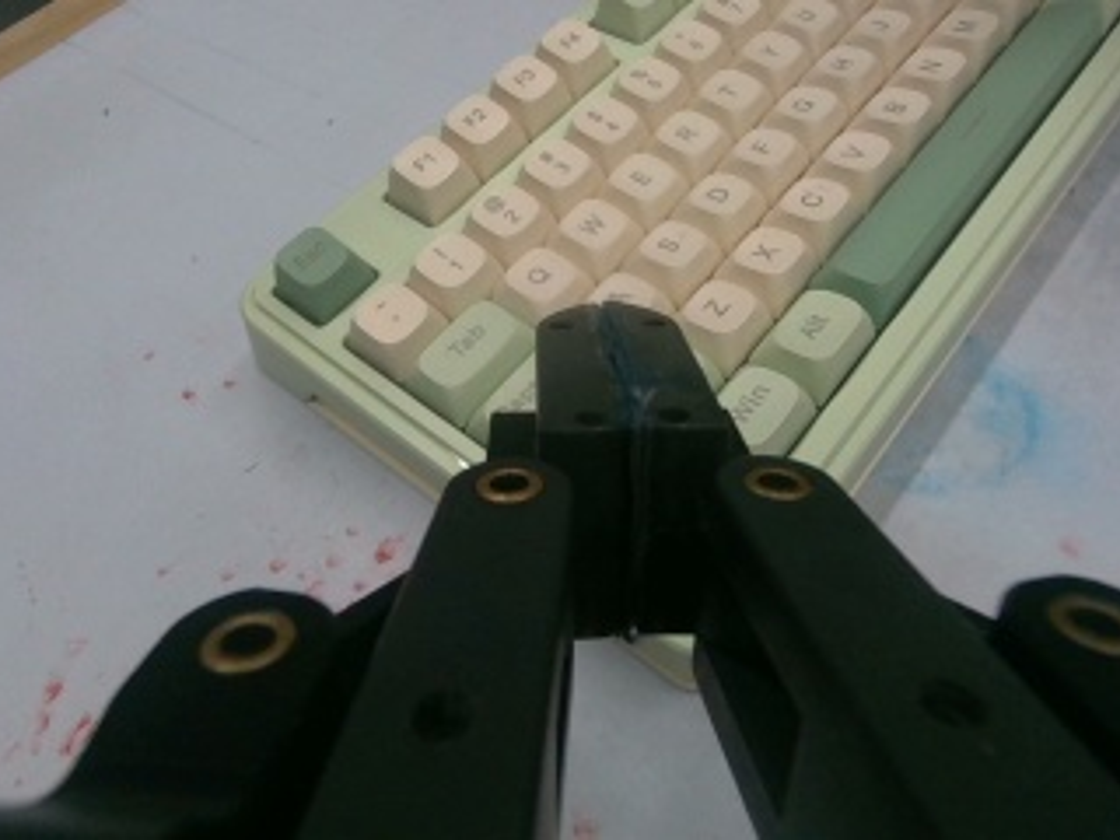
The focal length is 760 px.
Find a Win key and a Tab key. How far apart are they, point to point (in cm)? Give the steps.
Win key: at (768, 407), depth ≈ 14.6 cm
Tab key: at (467, 344), depth ≈ 16.2 cm
Difference in the image plane ≈ 6.1 cm
Depth difference = 16.2 - 14.6 = 1.6 cm
Distance = √(difference in the image plane² + depth difference²) = √(6.1² + 1.6²) = 6.3 cm
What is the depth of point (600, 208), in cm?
17.9
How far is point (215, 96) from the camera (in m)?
0.295
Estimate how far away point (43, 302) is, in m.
0.244
